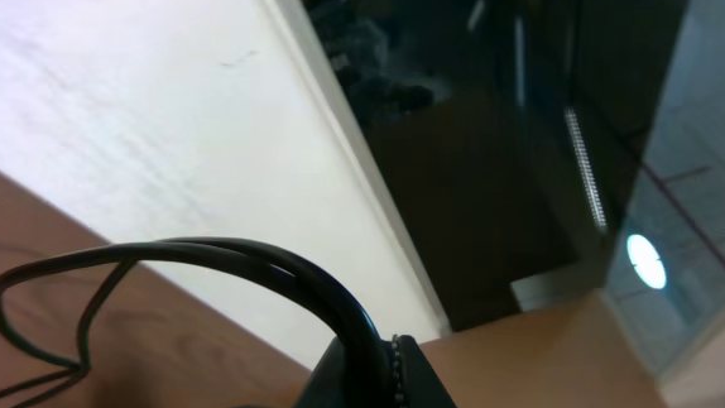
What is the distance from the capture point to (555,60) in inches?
26.53

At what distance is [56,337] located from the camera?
18.16 inches

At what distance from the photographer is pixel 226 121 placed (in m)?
0.461

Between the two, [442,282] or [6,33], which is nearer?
[6,33]

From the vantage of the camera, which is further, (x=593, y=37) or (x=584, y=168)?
(x=584, y=168)

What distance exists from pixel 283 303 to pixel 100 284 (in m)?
0.332

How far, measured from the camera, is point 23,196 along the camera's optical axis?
0.481 metres

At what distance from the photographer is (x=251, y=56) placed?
409mm

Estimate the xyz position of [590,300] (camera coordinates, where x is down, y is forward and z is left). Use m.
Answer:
(0.240, 0.999, -0.570)

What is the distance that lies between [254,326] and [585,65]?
793 millimetres

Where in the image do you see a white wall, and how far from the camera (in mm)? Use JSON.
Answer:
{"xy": [157, 138], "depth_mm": 461}

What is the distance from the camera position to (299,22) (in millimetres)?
417

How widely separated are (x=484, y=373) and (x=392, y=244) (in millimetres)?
475

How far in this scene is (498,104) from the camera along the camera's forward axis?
715mm

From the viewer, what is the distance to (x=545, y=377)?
0.895 meters

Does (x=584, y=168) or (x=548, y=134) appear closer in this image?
(x=548, y=134)

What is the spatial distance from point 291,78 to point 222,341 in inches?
21.16

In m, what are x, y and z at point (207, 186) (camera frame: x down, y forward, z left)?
(-0.022, 0.528, 0.197)

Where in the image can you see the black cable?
(220, 253)
